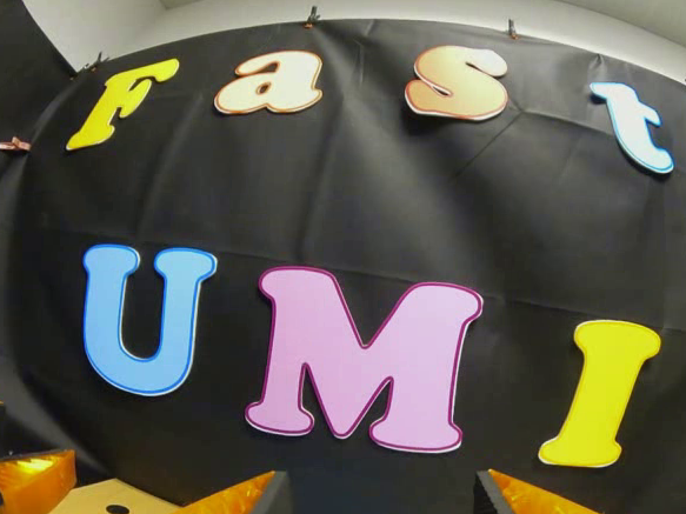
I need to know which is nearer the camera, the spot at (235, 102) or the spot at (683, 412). the spot at (683, 412)
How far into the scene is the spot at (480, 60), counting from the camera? About 0.726 meters.
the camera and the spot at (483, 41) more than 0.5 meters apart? Yes.
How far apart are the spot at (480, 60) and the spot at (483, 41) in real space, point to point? That's roughly 0.101 meters.
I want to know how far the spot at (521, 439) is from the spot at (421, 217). approx 0.463 meters
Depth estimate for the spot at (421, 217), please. I'd say 0.626 meters.
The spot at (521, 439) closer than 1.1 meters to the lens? Yes.
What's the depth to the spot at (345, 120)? Its depth is about 0.704 meters.
